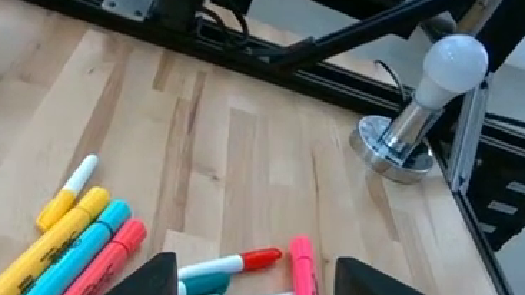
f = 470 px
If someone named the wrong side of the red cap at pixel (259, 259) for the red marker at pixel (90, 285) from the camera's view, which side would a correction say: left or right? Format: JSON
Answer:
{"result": "left"}
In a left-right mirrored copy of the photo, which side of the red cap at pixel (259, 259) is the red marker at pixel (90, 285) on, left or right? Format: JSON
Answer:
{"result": "right"}
